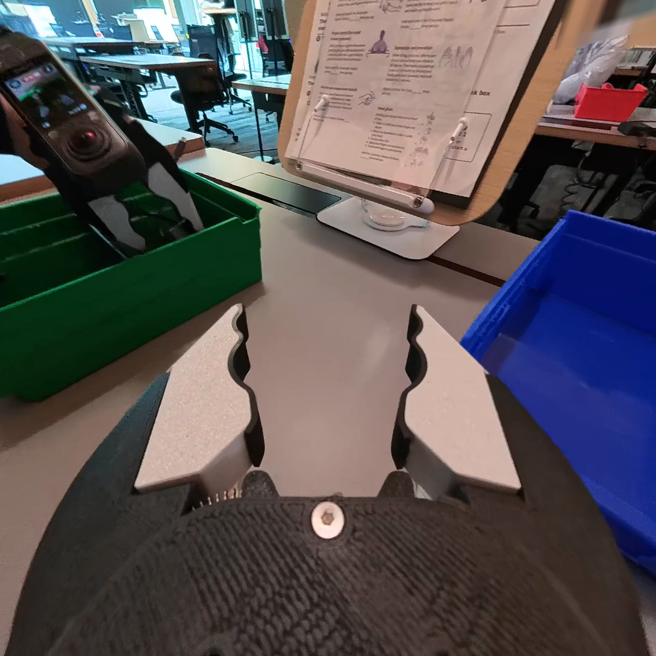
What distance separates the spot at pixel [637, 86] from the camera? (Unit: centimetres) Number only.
119.7
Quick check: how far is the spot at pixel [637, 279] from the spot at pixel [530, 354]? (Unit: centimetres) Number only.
14.8
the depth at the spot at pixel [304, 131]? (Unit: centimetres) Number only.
40.0
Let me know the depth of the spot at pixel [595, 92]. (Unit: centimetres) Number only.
113.7
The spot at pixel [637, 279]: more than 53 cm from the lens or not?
No
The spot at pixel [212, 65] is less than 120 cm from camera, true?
No
